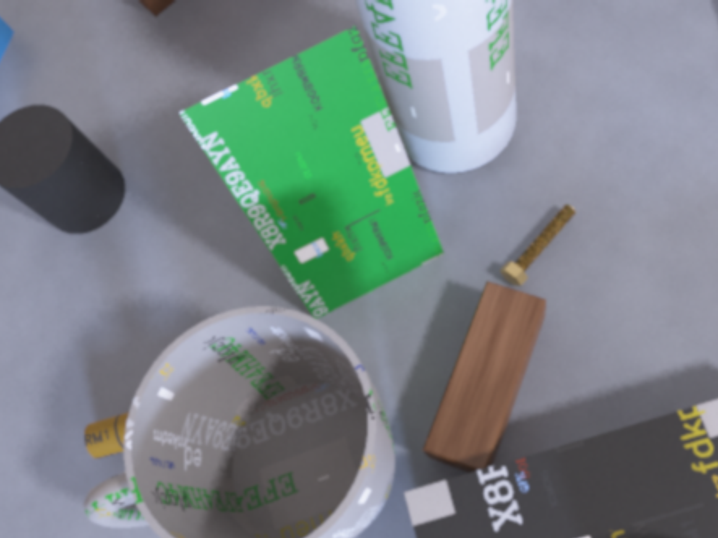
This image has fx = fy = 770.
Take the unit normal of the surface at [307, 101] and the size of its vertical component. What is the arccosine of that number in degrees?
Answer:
71
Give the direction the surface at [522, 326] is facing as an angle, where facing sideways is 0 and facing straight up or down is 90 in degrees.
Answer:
90
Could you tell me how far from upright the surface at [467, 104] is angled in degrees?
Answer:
0
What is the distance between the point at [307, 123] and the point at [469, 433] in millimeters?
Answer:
119
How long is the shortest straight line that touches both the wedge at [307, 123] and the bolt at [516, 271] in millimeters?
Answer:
25
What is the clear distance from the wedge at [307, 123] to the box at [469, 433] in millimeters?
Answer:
27
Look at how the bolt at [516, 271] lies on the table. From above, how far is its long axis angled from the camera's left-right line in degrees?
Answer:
47
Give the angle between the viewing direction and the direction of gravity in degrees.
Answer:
25
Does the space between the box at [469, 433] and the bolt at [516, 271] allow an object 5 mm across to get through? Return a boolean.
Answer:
true
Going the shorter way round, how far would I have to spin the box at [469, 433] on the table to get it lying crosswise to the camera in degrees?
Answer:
67
